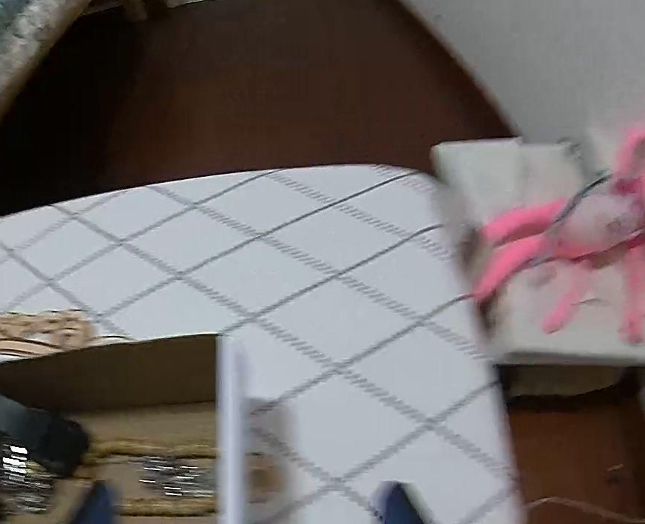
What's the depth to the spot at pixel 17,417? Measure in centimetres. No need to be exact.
18 centimetres.

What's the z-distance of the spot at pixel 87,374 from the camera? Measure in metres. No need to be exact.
0.20 metres.

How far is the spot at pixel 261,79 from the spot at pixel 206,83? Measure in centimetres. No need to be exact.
16 centimetres.

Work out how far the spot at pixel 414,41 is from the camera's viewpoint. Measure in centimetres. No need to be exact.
151 centimetres.

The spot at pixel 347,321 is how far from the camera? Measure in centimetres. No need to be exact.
28 centimetres.

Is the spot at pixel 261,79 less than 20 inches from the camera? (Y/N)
N.

